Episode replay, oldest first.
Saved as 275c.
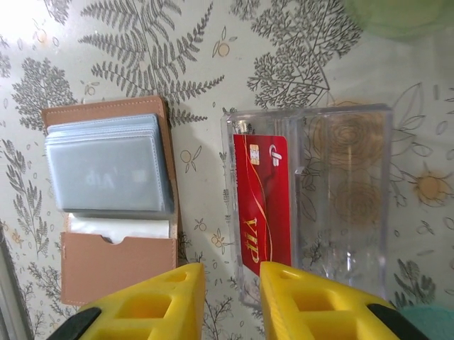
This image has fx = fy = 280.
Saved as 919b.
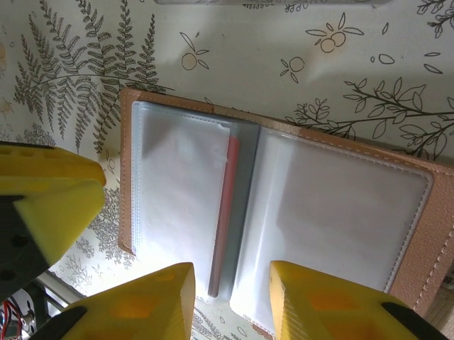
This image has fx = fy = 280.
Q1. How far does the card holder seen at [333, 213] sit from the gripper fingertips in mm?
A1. 43 millimetres from the fingertips.

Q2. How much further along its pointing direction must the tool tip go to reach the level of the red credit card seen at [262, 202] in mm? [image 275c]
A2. 58 millimetres along the approach axis.

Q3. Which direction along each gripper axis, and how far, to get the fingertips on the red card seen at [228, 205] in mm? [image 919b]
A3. Shift 1 millimetre to the left, 4 millimetres up and 37 millimetres forward.

